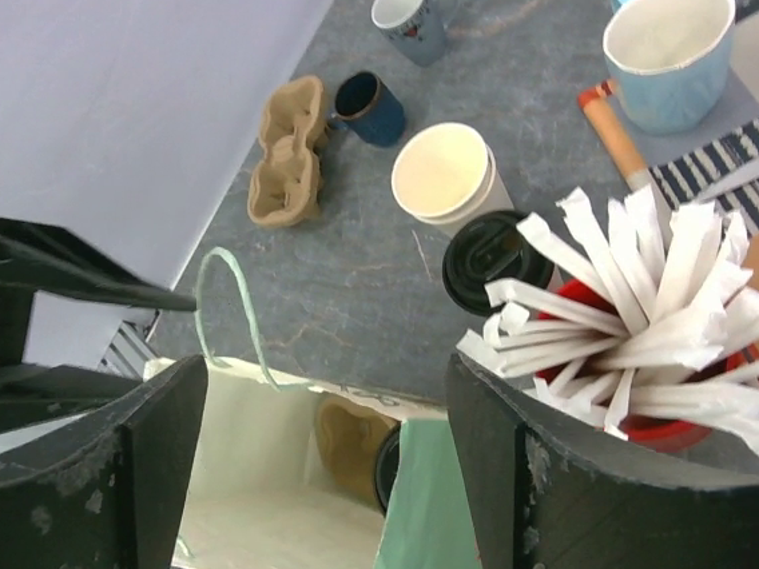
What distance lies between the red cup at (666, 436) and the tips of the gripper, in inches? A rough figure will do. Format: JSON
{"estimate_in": 10}
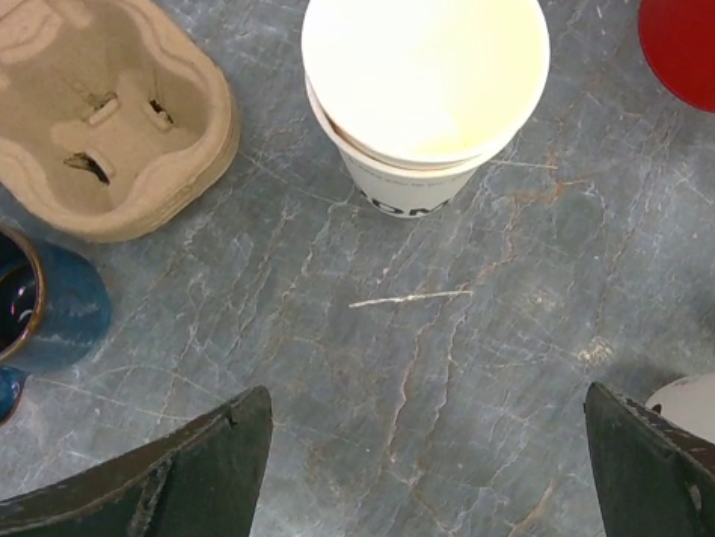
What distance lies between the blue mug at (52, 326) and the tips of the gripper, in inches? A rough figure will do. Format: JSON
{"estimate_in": 7}
